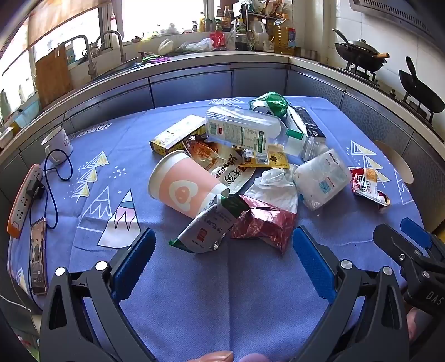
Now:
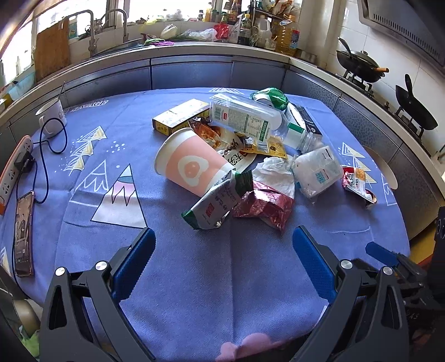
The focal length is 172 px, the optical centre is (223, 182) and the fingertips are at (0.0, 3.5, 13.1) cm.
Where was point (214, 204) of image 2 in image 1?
[206, 228]
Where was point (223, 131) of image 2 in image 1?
[220, 146]
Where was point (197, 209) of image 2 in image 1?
[185, 236]
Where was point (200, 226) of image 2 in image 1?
[193, 251]
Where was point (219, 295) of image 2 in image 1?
[217, 316]
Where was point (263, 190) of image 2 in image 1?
[260, 208]
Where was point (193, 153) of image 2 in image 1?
[182, 177]
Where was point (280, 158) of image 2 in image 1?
[281, 169]
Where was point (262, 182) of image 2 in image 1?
[260, 199]
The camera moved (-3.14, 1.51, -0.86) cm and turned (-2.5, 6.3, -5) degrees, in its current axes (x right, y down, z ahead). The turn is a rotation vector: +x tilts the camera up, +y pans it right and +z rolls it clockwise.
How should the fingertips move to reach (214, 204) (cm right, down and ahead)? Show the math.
Match in image 1: (206, 228)
Lens distortion: small
Without the rotation = (206, 228) rotated by (2.5, -6.3, 5) degrees = (183, 218)
Parallax in x = 183 - 214 = -31 px
Pixels from centre = 183 - 223 = -40 px
Depth = (focal length * move right - pixels from centre * move ahead) / parallax = (172 * (-3.14) - (-40) * (-0.86)) / (-31) = (-540.08 - 34.4) / (-31) = -574.48 / (-31) = 18.5 cm
Right of the camera = (x - centre x) * depth / focal length = (214 - 223) * 18.5 / 172 = -1.0 cm
Down from the camera = (y - centre y) * depth / focal length = (204 - 182) * 18.5 / 172 = 2.4 cm
From the fingertips = (right, down, depth) - fingertips = (-1.0, 2.4, 18.5) - (0.0, 3.5, 13.1) = (-1.0, -1.1, 5.4) cm
Would the fingertips close on that exact spot? no
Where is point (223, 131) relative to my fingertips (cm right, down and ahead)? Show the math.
Match in image 1: (220, 146)
Lens distortion: small
Without the rotation = (220, 146) rotated by (2.5, -6.3, 5) degrees = (204, 137)
Parallax in x = 204 - 223 = -19 px
Pixels from centre = 204 - 223 = -19 px
Depth = (focal length * move right - pixels from centre * move ahead) / parallax = (172 * (-3.14) - (-19) * (-0.86)) / (-19) = (-540.08 - 16.34) / (-19) = -556.42 / (-19) = 29.3 cm
Right of the camera: about 0.0 cm
Down from the camera: about -9.0 cm
From the fingertips = (right, down, depth) - fingertips = (0.0, -9.0, 29.3) - (0.0, 3.5, 13.1) = (0.0, -12.5, 16.2) cm
Would the fingertips close on that exact spot? no
